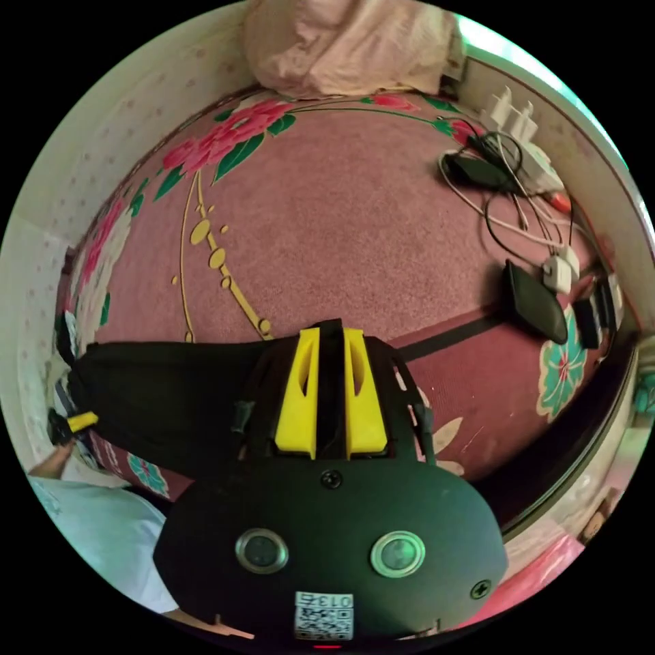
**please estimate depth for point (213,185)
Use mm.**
Maybe 302 mm.

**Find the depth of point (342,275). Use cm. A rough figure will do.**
Approximately 22 cm.

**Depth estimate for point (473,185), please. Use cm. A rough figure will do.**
Roughly 20 cm.

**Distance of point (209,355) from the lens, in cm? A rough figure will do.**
Depth: 22 cm.

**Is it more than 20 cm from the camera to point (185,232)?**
yep

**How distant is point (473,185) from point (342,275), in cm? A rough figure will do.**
My estimate is 28 cm.

